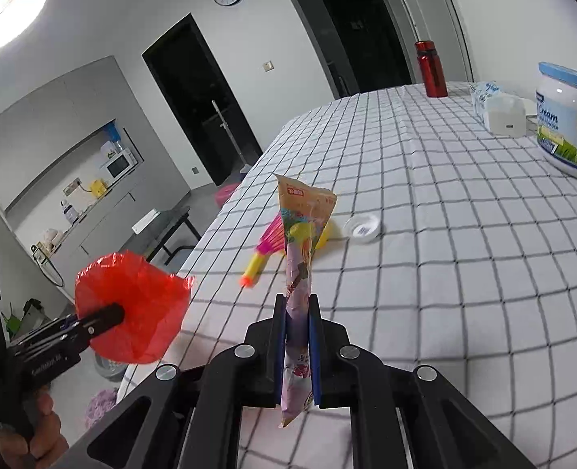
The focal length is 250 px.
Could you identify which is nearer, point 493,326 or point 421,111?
point 493,326

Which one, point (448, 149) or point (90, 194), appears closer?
point (448, 149)

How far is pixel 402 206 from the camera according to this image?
27.9 centimetres

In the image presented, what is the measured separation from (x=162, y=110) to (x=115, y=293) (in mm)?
3103

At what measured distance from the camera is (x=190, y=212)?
270.7 cm

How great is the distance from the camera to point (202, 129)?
9.190 ft

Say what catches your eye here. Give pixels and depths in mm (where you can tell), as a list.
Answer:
- white lid (363,228): 280 mm
- checked tablecloth (456,254): 198 mm
- white box (504,116)
- pink snack wrapper (300,254): 98 mm
- red bottle (429,70): 528 mm
- cream jar (573,120)

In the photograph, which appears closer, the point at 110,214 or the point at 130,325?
the point at 130,325

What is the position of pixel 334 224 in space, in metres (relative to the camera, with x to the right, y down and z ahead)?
(0.057, -0.012, 0.307)

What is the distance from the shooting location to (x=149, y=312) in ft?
0.55

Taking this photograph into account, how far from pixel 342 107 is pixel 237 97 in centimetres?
182.0

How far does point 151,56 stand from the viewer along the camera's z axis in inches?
79.25

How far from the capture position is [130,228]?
235.0 centimetres

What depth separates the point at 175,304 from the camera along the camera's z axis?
0.584ft

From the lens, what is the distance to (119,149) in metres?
2.38

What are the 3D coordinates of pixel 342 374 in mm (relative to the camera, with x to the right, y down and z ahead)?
(16, 42, 65)

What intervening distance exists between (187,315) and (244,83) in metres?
2.39

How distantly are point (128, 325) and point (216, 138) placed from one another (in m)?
3.28
